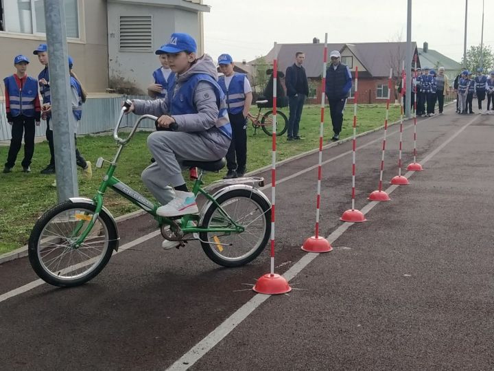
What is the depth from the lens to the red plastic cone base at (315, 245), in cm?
656.6
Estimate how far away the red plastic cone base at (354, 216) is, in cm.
793.4
